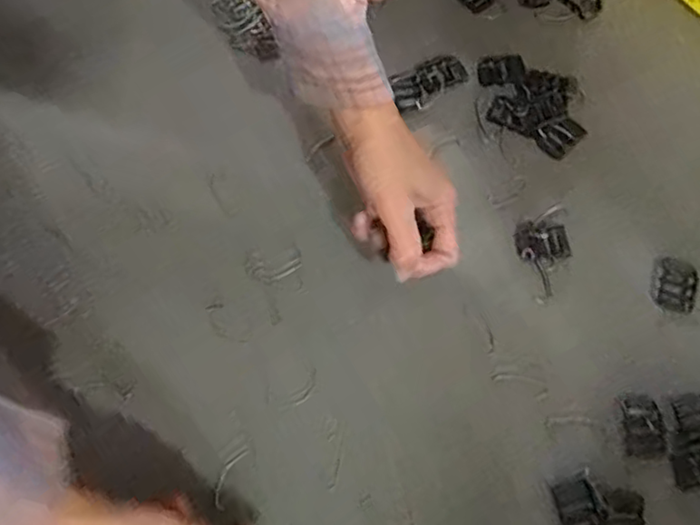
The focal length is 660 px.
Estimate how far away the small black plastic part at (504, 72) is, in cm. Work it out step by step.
Edges: (476, 72), (526, 69)
Actual size ~ 4.2 cm
Size in the image = sqrt((526 - 476)**2 + (72 - 69)**2) = 50 px
Depth = focal length * actual size / size in the image = 660 * 4.2 / 50 = 55.4 cm
